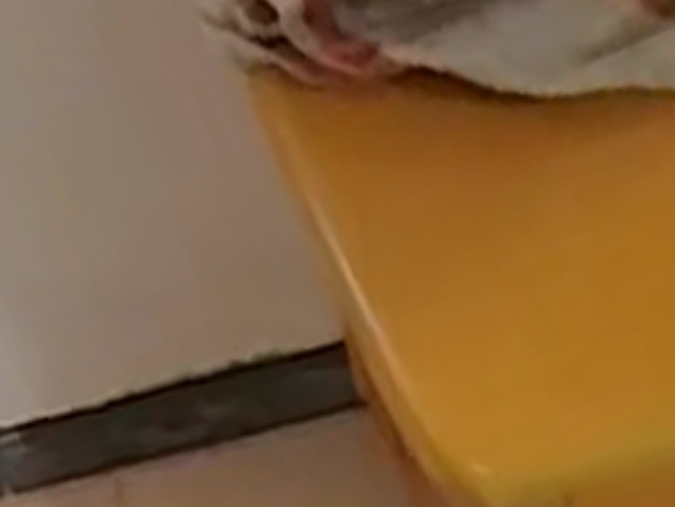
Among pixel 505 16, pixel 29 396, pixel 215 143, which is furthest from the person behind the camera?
pixel 29 396

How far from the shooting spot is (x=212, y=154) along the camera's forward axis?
1101 mm

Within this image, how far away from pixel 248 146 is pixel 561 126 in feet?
1.697

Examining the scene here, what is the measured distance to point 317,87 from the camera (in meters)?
0.602

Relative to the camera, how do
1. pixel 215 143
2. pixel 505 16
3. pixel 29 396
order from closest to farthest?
pixel 505 16, pixel 215 143, pixel 29 396

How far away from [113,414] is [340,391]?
0.554ft

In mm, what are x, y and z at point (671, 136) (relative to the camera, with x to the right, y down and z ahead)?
(108, -38, 598)

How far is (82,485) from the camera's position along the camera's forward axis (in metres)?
1.417

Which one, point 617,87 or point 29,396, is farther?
point 29,396

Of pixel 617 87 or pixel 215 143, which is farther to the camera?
pixel 215 143

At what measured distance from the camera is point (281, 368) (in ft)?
4.427

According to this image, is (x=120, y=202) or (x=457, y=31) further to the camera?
(x=120, y=202)

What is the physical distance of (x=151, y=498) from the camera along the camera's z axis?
141.0 centimetres

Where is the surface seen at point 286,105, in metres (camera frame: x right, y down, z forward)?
(-0.017, -0.049, 0.610)

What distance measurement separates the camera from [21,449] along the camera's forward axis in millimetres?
1366

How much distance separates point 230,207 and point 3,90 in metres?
0.195

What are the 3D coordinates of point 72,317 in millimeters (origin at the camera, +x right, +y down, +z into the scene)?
(-173, 41, 1226)

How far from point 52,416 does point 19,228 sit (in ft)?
0.818

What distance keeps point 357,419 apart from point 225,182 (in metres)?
0.342

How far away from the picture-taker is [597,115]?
0.598 m

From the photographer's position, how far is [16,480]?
4.580 feet

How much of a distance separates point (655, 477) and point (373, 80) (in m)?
0.239

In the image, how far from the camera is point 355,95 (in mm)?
601
